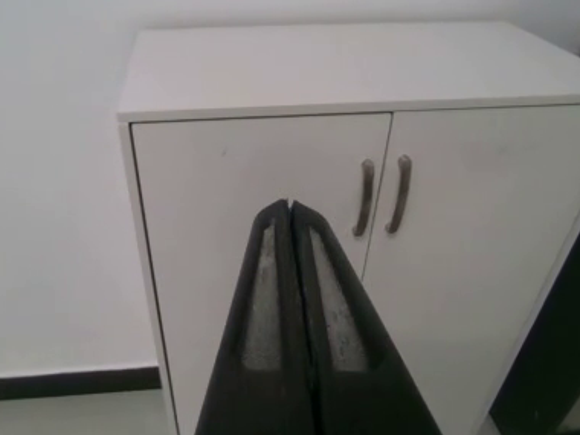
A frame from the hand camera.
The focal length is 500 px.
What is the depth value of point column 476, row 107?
55.8 cm

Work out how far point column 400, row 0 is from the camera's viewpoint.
79.0 cm

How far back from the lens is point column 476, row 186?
62.0 cm

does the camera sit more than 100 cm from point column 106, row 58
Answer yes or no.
no

